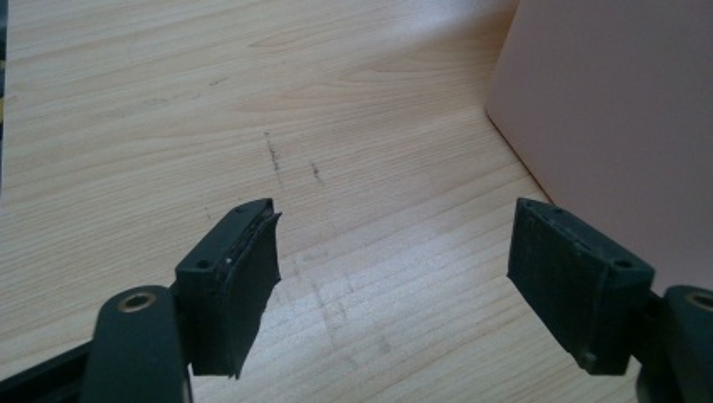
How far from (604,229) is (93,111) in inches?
12.02

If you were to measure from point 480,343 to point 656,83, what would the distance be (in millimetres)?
127

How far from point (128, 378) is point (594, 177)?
7.69 inches

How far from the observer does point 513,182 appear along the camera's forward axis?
210 millimetres

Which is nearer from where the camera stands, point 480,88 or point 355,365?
point 355,365

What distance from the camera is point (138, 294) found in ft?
0.223

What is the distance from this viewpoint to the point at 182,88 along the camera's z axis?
242mm

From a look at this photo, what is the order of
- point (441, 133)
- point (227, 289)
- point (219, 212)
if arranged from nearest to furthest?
point (227, 289), point (219, 212), point (441, 133)

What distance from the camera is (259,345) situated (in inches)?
6.67

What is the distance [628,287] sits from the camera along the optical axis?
0.221 feet

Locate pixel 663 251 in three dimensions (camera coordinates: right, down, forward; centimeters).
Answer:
(13.1, 2.1, 15.4)

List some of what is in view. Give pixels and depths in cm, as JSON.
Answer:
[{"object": "pink box wall", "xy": [614, 126], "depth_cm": 15.5}]

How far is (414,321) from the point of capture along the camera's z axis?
6.87 inches

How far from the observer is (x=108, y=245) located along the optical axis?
0.192m

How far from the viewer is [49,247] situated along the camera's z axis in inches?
7.52

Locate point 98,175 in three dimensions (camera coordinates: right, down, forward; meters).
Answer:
(-0.151, -0.015, 0.211)
